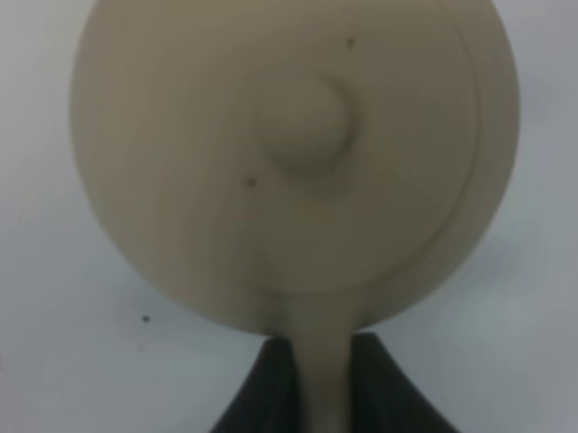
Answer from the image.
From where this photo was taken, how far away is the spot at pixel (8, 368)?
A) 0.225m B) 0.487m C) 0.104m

A)

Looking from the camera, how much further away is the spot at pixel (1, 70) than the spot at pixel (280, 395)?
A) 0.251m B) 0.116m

B)

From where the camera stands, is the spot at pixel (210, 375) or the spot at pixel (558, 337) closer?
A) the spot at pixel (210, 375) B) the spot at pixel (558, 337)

A)

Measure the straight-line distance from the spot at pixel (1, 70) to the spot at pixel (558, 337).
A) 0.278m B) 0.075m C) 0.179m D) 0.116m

A)

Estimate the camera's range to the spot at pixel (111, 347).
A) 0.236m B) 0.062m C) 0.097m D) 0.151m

A)

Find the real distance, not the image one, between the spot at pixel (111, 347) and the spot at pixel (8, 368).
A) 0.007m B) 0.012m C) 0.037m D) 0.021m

C)

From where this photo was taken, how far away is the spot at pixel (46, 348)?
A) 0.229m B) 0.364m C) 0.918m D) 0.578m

A)

